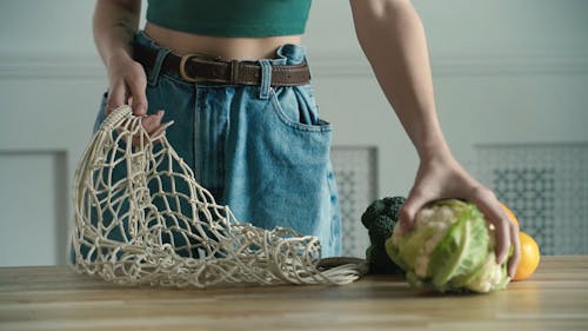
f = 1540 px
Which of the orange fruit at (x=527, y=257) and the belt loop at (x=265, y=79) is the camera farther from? the belt loop
